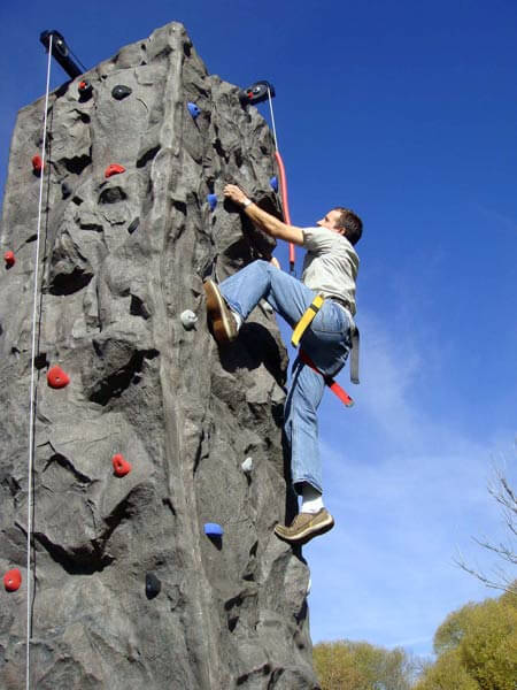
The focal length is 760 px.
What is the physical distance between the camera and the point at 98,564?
3572 millimetres

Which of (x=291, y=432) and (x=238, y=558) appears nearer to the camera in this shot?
(x=238, y=558)

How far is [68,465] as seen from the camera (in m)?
3.77

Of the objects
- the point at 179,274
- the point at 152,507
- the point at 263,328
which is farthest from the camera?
the point at 263,328

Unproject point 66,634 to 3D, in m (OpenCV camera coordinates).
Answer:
(-0.85, 1.27, 3.33)

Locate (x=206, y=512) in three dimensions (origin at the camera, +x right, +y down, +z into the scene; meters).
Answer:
(-0.25, 0.81, 3.68)

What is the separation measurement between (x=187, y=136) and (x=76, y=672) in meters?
3.24

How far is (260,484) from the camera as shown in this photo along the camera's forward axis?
4379 mm

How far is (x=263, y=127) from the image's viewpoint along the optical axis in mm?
6398

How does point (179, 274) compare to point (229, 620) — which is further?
point (179, 274)

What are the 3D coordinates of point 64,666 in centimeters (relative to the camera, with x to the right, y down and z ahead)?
(-83, 138, 326)

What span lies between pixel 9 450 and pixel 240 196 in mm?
2333

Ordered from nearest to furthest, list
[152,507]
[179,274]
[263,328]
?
[152,507], [179,274], [263,328]

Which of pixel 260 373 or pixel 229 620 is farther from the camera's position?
pixel 260 373

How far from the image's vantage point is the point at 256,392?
4688 mm

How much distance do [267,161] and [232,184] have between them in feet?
3.12

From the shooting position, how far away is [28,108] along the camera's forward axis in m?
5.84

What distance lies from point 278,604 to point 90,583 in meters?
1.10

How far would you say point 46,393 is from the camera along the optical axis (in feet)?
13.3

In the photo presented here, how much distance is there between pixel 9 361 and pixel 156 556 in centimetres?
161

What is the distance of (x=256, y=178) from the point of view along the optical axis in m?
5.82

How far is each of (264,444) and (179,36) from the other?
9.69 feet

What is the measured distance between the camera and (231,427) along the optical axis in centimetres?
436
